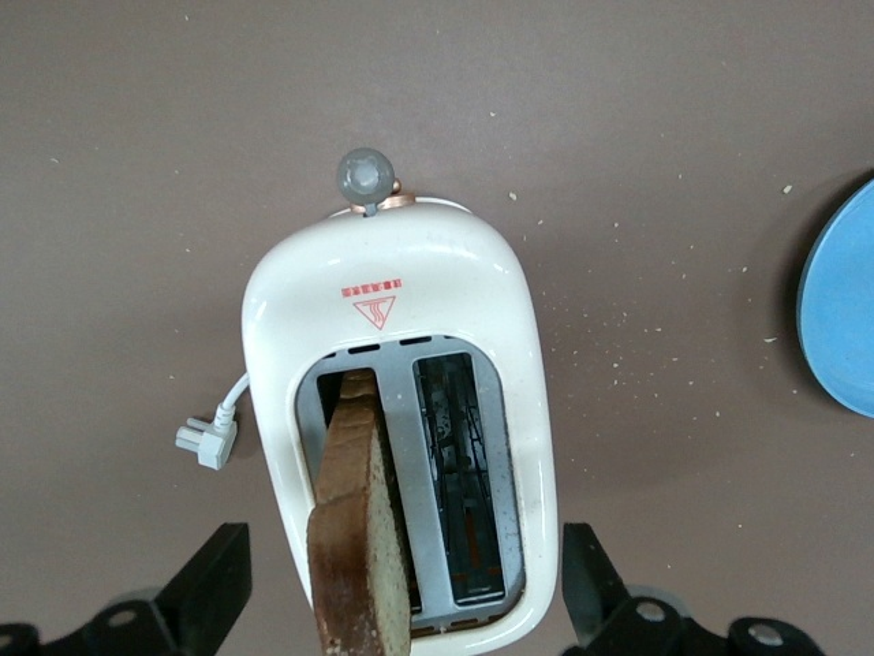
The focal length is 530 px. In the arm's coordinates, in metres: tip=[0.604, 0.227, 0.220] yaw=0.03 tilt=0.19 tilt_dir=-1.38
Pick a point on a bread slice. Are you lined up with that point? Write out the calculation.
Bread slice: at (357, 536)
Where the gripper would land: (412, 431)
Offset right in the picture ≈ -0.017 m
Offset up in the picture ≈ -0.007 m
Picture right, in the arm's axes = (cos(yaw), sin(yaw)) = (cos(0.03), sin(0.03)) = (1.000, 0.030)
Picture up, in the arm's axes = (-sin(yaw), cos(yaw)) = (-0.030, 1.000)
Move = offset right · picture right + offset up · picture up = -0.017 · (1.000, 0.030) + (-0.007) · (-0.030, 1.000) = (-0.017, -0.008) m
New position = tip + move = (0.604, 0.227) + (-0.017, -0.008) = (0.587, 0.219) m
Length of the move = √((-0.017)² + (-0.008)²) = 0.019 m
Lined up (within 0.02 m)? 0.019 < 0.02, so yes
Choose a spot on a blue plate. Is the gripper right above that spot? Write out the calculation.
Blue plate: at (836, 294)
Where the gripper would land: (412, 431)
Offset right in the picture ≈ 0.310 m
Offset up in the picture ≈ 0.022 m
Picture right, in the arm's axes = (cos(yaw), sin(yaw)) = (cos(0.03), sin(0.03)) = (1.000, 0.030)
Picture up, in the arm's axes = (-sin(yaw), cos(yaw)) = (-0.030, 1.000)
Move = offset right · picture right + offset up · picture up = 0.310 · (1.000, 0.030) + 0.022 · (-0.030, 1.000) = (0.309, 0.031) m
New position = tip + move = (0.604, 0.227) + (0.309, 0.031) = (0.913, 0.258) m
Length of the move = √(0.309² + 0.031²) = 0.311 m
Lined up (within 0.02 m)? 0.311 ≥ 0.02, so no
